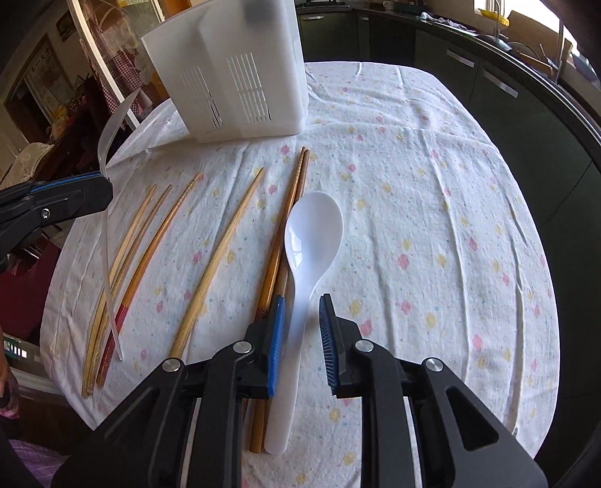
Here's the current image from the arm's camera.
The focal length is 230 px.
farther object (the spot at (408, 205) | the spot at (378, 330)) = The spot at (408, 205).
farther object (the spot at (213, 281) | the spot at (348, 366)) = The spot at (213, 281).
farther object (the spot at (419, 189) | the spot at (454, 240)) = The spot at (419, 189).
